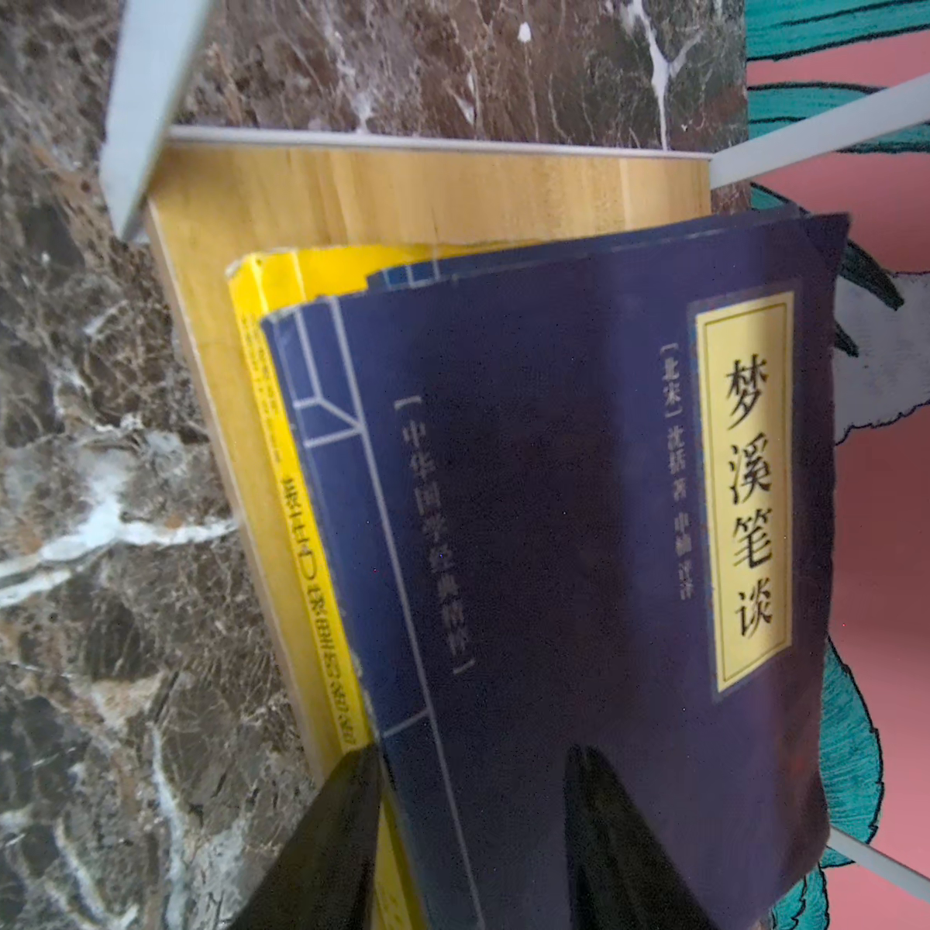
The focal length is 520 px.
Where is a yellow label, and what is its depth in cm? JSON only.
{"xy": [746, 366], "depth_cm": 12.0}
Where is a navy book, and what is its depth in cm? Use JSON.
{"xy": [560, 421], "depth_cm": 9.8}
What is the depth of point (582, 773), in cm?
8.1
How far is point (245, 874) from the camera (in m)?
0.15
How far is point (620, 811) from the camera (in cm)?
7.3
